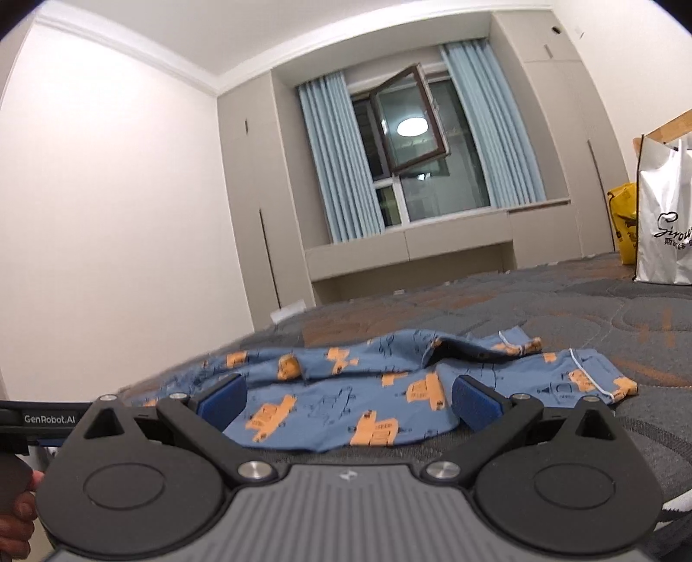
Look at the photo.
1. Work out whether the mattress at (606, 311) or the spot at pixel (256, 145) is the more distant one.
My answer is the spot at pixel (256, 145).
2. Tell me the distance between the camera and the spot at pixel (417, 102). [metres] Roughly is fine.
Its depth is about 2.5 m.
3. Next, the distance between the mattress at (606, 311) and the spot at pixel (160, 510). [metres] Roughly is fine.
The distance is about 0.6 m.
